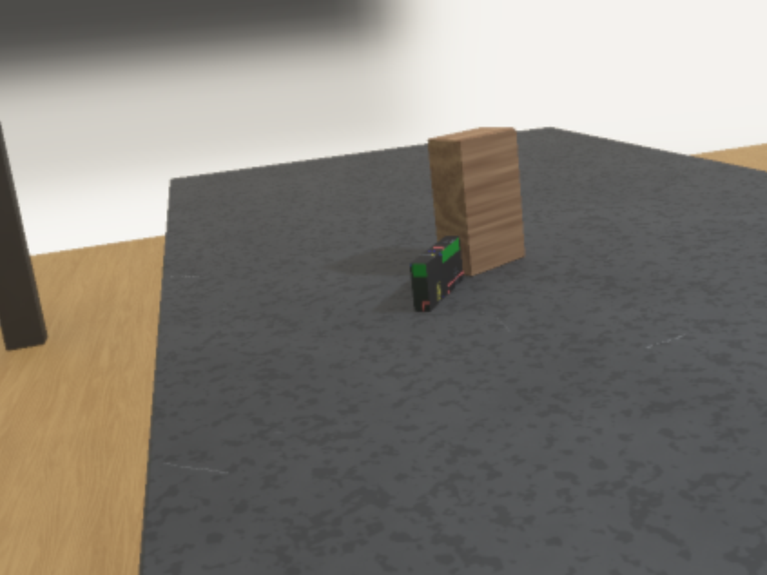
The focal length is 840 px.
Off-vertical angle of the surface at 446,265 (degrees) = 0
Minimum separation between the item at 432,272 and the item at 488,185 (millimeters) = 8
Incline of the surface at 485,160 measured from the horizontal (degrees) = 90
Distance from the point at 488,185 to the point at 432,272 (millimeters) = 84
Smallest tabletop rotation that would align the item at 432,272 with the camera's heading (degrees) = 26
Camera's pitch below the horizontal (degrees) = 17
